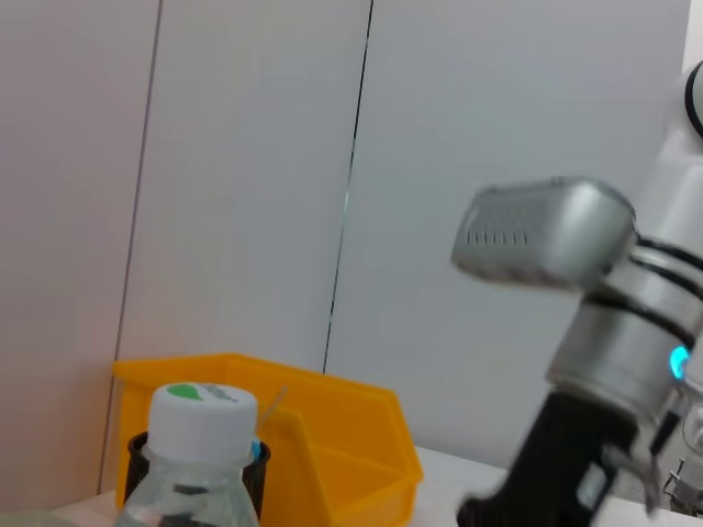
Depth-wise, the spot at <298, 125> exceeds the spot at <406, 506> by 10.7 in.
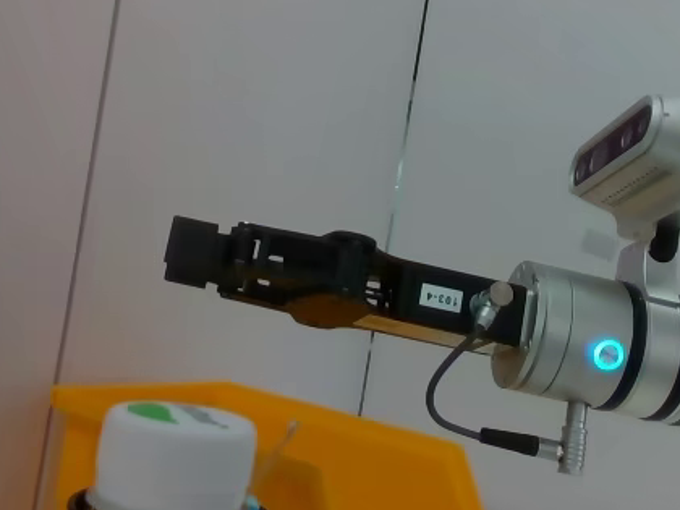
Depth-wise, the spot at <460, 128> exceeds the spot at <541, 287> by 18.4 in.
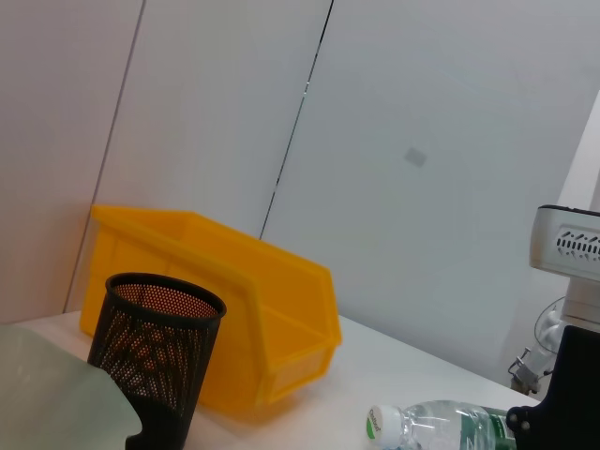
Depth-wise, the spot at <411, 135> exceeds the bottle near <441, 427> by 14.7 in.
